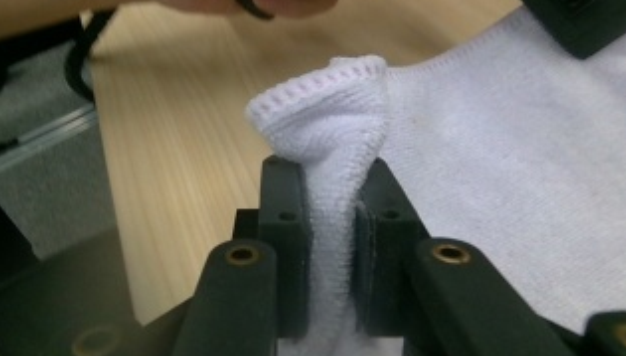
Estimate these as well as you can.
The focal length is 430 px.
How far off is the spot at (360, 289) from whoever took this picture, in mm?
Its depth is about 85 mm.
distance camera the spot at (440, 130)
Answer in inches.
I'd say 6.5 in.
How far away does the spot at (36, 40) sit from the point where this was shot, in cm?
131.1 cm or so.
